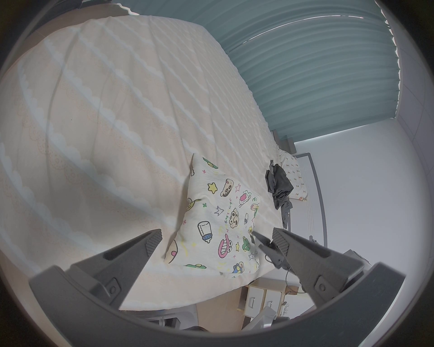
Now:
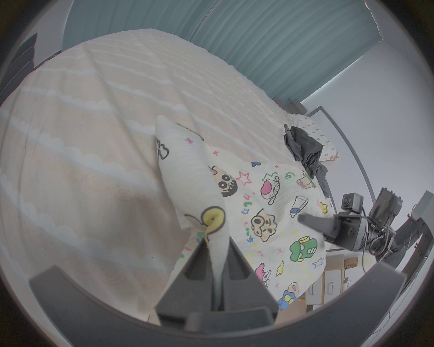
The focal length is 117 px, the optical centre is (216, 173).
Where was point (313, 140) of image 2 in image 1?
[287, 181]
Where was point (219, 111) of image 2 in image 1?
[230, 143]
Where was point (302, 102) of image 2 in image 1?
[295, 143]
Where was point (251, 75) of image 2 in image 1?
[263, 104]
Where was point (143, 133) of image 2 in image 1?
[190, 152]
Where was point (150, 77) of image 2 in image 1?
[197, 100]
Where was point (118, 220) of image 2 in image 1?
[172, 201]
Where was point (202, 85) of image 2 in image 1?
[226, 115]
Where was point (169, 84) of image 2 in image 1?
[207, 112]
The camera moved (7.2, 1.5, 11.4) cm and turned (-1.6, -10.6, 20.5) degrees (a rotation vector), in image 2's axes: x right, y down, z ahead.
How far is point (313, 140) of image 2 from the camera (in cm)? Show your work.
Same point in image 1: (287, 181)
Lens distortion: too large to triangulate
Depth by eye ≈ 50.3 cm
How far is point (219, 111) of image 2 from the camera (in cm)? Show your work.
Same point in image 1: (230, 143)
Lens distortion: too large to triangulate
Depth by eye ≈ 26.9 cm
